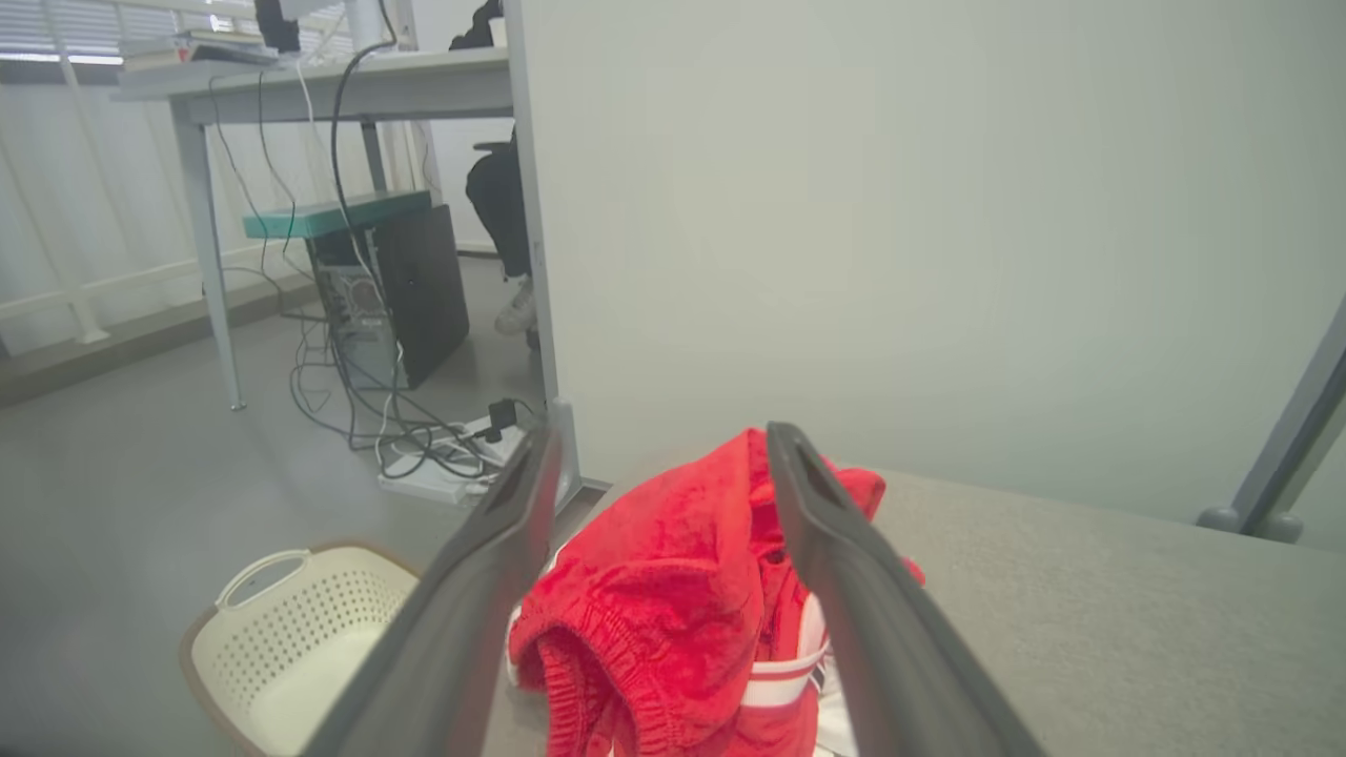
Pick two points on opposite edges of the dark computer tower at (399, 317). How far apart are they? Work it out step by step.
True span ≈ 46.0 cm
Opposite edges: (377, 223), (415, 386)
Span in pixels = sqrt((415 - 377)^2 + (386 - 223)^2) = 167 px
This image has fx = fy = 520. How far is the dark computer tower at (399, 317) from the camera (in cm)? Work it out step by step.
Depth = focal length * true span / span in pixels = 520 * 46.0 / 167 = 143.2 cm
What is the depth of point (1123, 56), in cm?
48.3
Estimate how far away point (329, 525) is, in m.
0.987
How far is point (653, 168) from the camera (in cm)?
68.1
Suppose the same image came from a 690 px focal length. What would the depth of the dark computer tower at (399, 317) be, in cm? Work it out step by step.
Depth = focal length * true span / span in pixels = 690 * 46.0 / 167 = 190.1 cm
